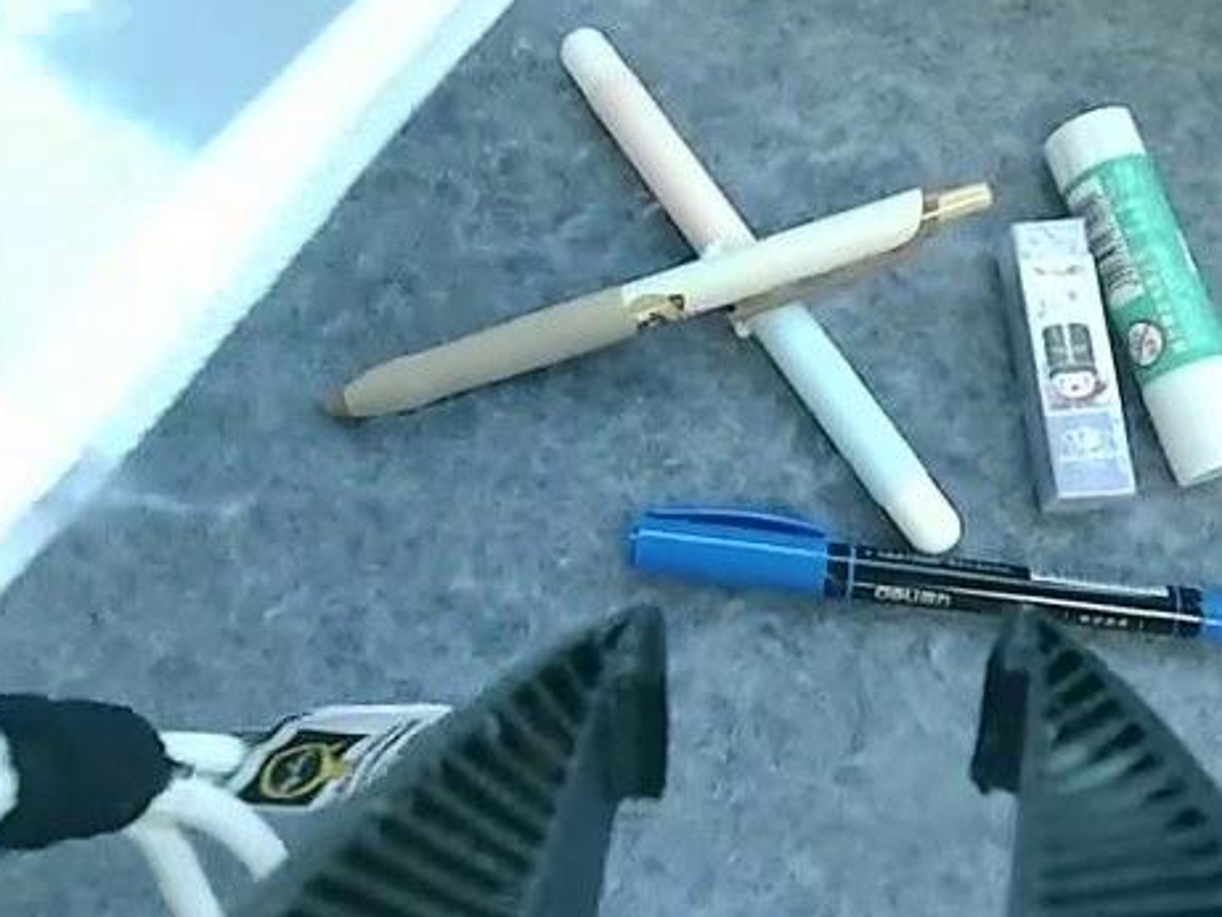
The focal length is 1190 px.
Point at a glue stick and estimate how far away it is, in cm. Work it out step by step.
Pixel: (1167, 295)
Edge pixels: (1109, 313), (1200, 275)
Span in pixels = √((1200 - 1109)² + (313 - 275)²) = 99 px
Actual span ≈ 1.9 cm
Distance = focal length × actual span / span in pixels = 1190 × 1.9 / 99 = 22.8 cm
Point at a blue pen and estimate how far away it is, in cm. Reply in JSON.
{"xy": [966, 581], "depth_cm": 23.7}
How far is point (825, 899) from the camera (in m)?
0.230
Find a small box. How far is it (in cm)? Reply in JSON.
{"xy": [1066, 364], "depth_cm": 24.4}
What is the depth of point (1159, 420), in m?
0.246
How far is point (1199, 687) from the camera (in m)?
0.242
